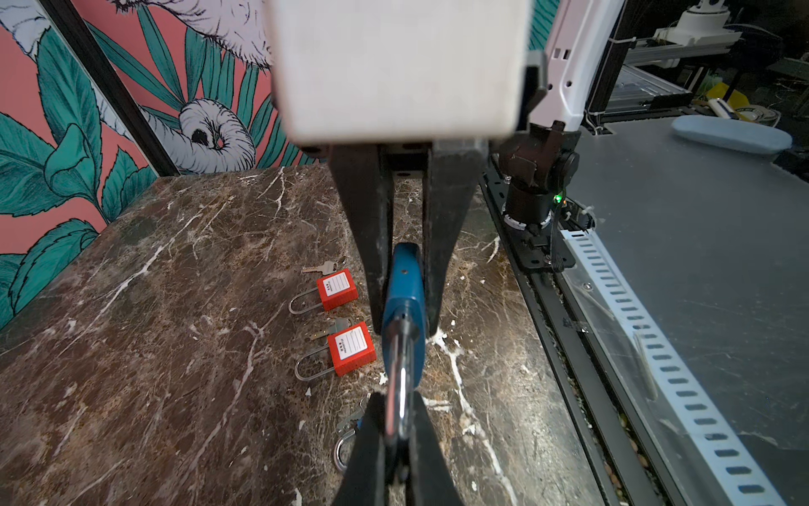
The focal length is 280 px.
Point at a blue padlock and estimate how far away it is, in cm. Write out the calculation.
Pixel: (403, 285)
Edge pixels: (383, 314), (425, 314)
Apparent size = 425 - 383 = 42 px
True size ~ 1.6 cm
Depth = focal length * true size / apparent size = 280 * 1.6 / 42 = 10.7 cm
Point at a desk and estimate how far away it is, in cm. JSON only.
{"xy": [175, 351], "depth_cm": 34.6}
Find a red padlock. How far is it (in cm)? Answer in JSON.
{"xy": [336, 289], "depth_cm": 36.5}
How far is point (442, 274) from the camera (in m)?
0.113
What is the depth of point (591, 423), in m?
0.263
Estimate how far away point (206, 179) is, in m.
0.629
